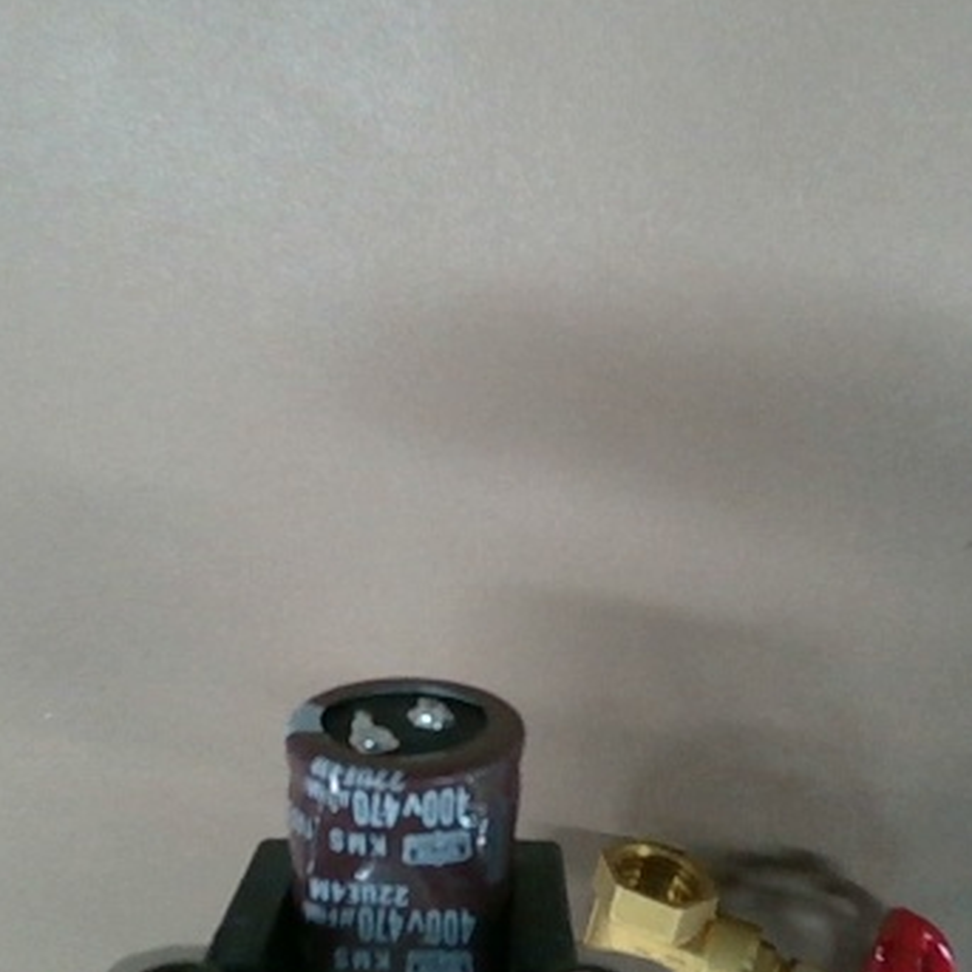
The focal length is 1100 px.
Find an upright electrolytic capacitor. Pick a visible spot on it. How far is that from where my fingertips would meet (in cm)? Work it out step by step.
Where the fingertips would meet: at (404, 943), depth ~ 16.4 cm
Upright electrolytic capacitor: at (400, 925), depth ~ 12.8 cm
Forward = object depth - fingertip depth = 12.8 - 16.4 = -3.6 cm
Right of the fingertips ~ 0.2 cm
Down from the fingertips ~ -1.6 cm
Total distance = sqrt(forward**2 + right**2 + down**2) = sqrt((-3.6)**2 + 0.2**2 + (-1.6)**2) = 3.9 cm
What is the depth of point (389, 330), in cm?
23.2
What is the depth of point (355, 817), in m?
0.13
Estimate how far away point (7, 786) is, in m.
0.27
